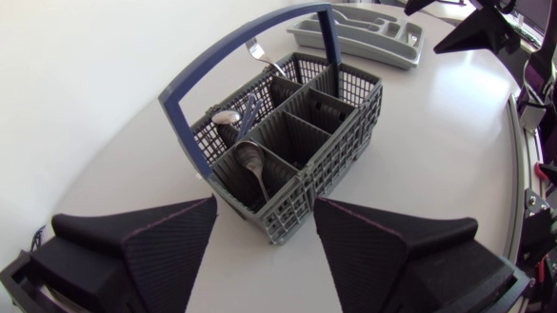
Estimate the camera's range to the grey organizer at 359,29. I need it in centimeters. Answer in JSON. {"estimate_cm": 47}
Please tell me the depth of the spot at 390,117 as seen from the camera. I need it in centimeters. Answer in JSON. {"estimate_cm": 34}
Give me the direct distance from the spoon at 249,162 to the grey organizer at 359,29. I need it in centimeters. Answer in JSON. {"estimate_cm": 49}
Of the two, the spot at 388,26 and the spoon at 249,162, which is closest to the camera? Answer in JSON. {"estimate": "spoon at 249,162"}
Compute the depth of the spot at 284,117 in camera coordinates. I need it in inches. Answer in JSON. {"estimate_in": 10}
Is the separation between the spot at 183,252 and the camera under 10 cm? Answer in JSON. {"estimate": true}
